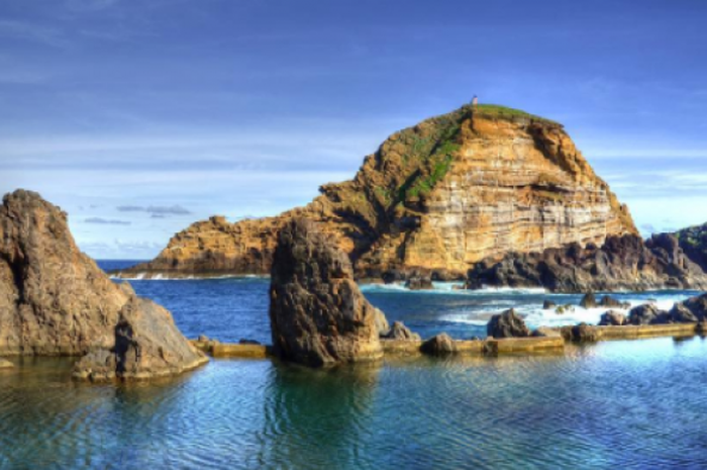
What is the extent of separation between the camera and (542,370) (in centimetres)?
2769

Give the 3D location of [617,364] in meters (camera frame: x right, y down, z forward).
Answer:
(11.59, 5.67, 29.48)

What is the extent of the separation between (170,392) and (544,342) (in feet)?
61.8

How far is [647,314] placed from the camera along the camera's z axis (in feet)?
152

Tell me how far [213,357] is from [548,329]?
17619mm

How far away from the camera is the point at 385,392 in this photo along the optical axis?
77.3 ft

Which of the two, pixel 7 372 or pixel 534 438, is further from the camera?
pixel 7 372

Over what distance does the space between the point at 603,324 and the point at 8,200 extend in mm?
35601

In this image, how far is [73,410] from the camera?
2034cm

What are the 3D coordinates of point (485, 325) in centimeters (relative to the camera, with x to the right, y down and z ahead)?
(968, 668, 4938)

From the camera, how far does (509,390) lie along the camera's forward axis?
2370 centimetres

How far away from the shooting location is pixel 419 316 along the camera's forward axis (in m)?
59.4

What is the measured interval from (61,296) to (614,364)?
984 inches

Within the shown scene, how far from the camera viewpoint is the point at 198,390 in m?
23.4

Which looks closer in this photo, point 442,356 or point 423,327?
point 442,356

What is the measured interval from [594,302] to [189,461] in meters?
53.4

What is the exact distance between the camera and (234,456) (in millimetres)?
16391

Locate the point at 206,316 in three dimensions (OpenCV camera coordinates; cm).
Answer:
(-1285, 715, 5875)

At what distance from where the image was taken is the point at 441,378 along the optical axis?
85.5 ft

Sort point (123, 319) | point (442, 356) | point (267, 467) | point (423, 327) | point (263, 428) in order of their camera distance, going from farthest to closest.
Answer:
point (423, 327) → point (442, 356) → point (123, 319) → point (263, 428) → point (267, 467)

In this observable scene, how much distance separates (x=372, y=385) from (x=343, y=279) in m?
5.85

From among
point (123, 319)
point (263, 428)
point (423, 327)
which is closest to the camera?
point (263, 428)

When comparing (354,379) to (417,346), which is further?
(417,346)
